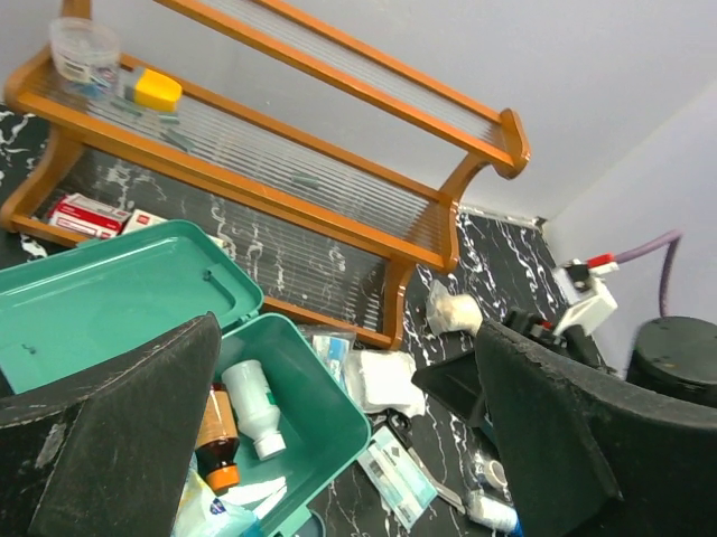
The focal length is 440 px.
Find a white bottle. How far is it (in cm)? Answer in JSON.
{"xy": [248, 386], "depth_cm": 45.8}
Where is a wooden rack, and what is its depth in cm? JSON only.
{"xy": [404, 226], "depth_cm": 56.2}
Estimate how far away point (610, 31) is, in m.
0.686
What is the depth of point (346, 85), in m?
0.409
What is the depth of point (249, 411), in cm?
44.6
